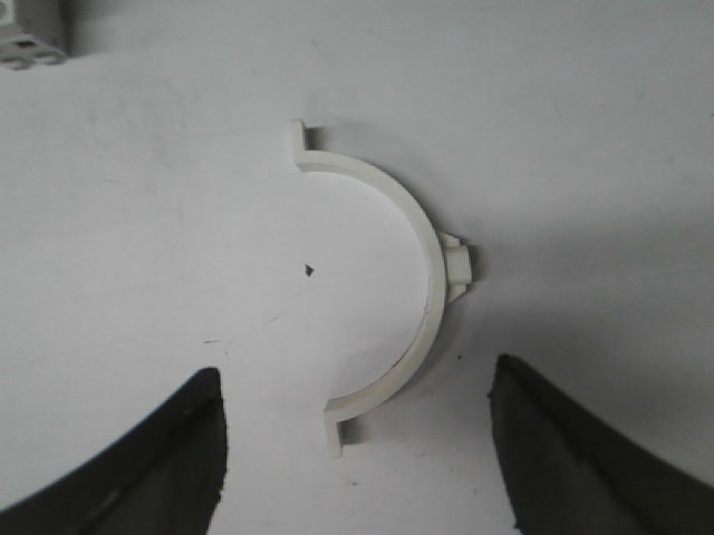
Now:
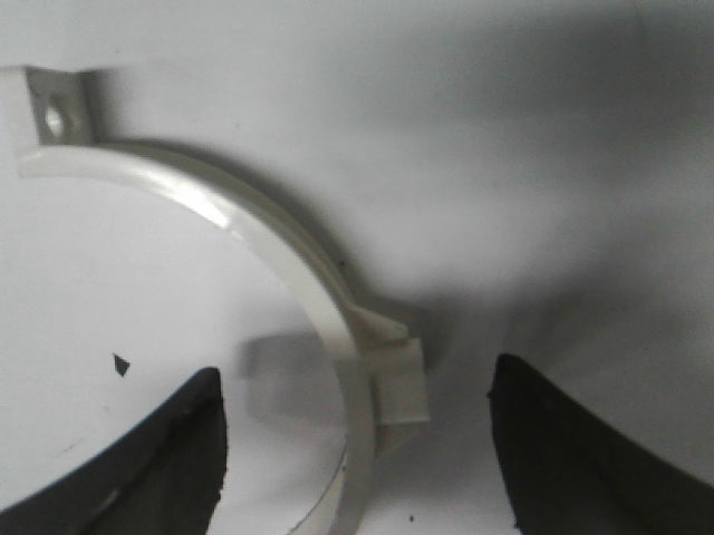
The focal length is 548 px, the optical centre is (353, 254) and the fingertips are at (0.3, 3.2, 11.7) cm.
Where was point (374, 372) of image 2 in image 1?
[446, 258]
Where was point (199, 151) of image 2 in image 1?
[364, 159]
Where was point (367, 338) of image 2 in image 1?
[442, 244]
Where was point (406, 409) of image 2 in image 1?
[461, 276]
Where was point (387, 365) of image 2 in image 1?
[451, 256]
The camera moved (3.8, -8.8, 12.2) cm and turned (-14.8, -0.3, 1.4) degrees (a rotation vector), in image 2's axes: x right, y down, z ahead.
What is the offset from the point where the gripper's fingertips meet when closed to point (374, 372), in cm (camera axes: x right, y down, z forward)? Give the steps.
Match in image 1: (446, 258)
Lens distortion: small
Without the rotation = (446, 258) rotated by (14.8, 0.3, -1.4) degrees = (450, 111)
Shift in y = 111 - 372 = -261 px
Pixels from centre = 111 - 254 = -143 px
Depth = (focal length × move down - pixels from centre × move ahead) / shift = (548 × (-8.8) - (-143) × 12.2) / (-261) = (-4822.4 - (-1744.6)) / (-261) = -3077.8 / (-261) = 11.8 cm
Right of the camera = (x - centre x) × depth / focal length = (374 - 353) × 11.8 / 548 = 0.5 cm
Down from the camera = (y - centre y) × depth / focal length = (372 - 254) × 11.8 / 548 = 2.5 cm
From the fingertips = (right, down, depth) - fingertips = (0.5, 2.5, 11.8) - (0.3, 3.2, 11.7) = (0.2, -0.7, 0.1) cm
Between the fingers? yes
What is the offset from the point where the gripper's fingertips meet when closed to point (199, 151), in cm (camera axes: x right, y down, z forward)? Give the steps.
Match in image 1: (364, 159)
Lens distortion: small
Without the rotation = (364, 159) rotated by (14.8, 0.3, -1.4) degrees = (364, 2)
Shift in x = 364 - 199 = 165 px
Pixels from centre = 364 - 353 = 11 px
Depth = (focal length × move right - pixels from centre × move ahead) / shift = (548 × 3.8 - 11 × 12.2) / 165 = (2082.4 - 134.2) / 165 = 1948.2 / 165 = 11.8 cm
Right of the camera = (x - centre x) × depth / focal length = (199 - 353) × 11.8 / 548 = -3.3 cm
Down from the camera = (y - centre y) × depth / focal length = (151 - 254) × 11.8 / 548 = -2.2 cm
From the fingertips = (right, down, depth) - fingertips = (-3.3, -2.2, 11.8) - (0.3, 3.2, 11.7) = (-3.6, -5.4, 0.1) cm
Between the fingers? no
